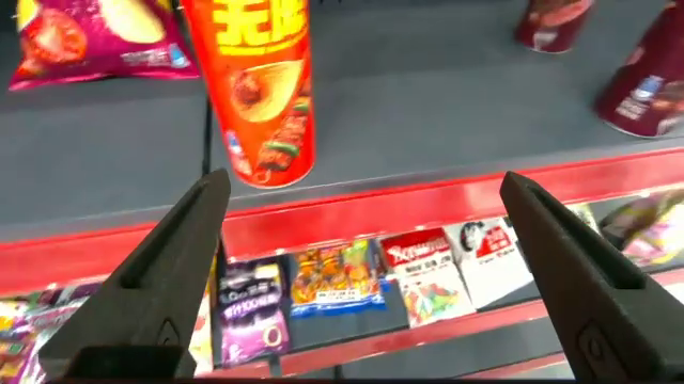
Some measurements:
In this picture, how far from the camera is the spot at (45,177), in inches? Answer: 10.1 inches
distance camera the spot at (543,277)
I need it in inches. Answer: 4.1 inches
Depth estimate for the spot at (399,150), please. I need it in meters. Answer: 0.275 meters
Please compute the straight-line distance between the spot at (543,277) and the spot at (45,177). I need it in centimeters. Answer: 32.3 centimeters
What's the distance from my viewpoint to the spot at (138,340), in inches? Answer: 2.7 inches
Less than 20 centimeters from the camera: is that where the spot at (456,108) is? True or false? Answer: False
